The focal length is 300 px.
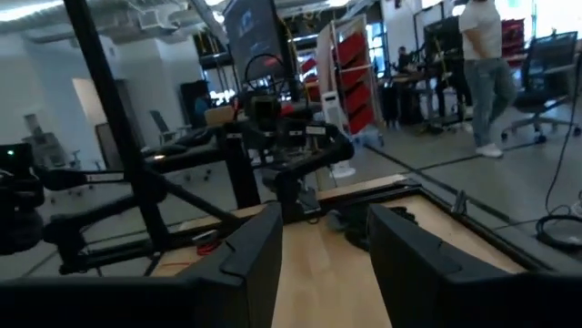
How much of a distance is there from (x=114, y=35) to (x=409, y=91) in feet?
16.351

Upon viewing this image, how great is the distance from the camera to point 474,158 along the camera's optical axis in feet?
10.192

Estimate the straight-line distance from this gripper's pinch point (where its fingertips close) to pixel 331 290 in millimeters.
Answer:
471

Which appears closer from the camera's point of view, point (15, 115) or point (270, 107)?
point (270, 107)

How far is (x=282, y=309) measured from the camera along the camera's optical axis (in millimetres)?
509

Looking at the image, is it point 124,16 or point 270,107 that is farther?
point 124,16

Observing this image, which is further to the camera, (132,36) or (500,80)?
(132,36)

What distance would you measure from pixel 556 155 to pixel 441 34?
2.036m

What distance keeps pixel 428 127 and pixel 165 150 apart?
14.008ft

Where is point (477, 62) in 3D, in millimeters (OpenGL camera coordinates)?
(1893, 1063, -3013)

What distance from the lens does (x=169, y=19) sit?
16.449 feet

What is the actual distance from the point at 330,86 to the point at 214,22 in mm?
2274

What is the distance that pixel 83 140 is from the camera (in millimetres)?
4689

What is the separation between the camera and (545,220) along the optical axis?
5.825 feet

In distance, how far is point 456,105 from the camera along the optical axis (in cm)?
433.4

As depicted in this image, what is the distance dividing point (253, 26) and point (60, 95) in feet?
15.956

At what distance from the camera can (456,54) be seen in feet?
12.669

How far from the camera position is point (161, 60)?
5.139 metres

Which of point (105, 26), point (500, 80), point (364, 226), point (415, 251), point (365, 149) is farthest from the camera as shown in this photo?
point (105, 26)

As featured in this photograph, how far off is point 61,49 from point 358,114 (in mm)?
4698

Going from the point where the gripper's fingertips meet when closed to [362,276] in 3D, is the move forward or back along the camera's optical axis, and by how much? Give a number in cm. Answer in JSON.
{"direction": "forward", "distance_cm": 43.9}

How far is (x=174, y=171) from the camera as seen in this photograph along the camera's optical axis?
1.124m

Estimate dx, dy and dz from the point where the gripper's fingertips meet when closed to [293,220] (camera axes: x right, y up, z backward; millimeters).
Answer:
(-13, -130, -706)

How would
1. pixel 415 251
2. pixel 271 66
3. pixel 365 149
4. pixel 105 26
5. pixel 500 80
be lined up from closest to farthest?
pixel 415 251 < pixel 271 66 < pixel 500 80 < pixel 365 149 < pixel 105 26

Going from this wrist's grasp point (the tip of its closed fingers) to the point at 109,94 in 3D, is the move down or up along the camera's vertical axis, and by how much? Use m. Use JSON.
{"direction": "up", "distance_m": 0.186}

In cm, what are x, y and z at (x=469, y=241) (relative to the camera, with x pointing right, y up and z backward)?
(35.1, -15.2, -58.5)

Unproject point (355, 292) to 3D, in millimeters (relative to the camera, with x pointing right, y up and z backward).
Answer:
(106, -220, -513)
